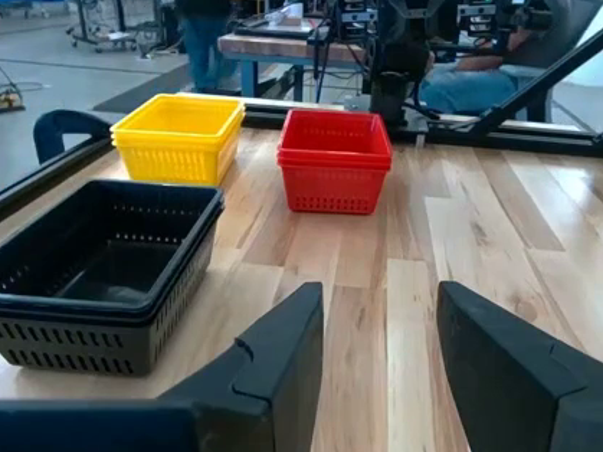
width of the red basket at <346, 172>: 11 centimeters.
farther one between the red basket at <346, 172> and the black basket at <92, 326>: The red basket.
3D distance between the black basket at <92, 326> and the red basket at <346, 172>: 27 centimeters.
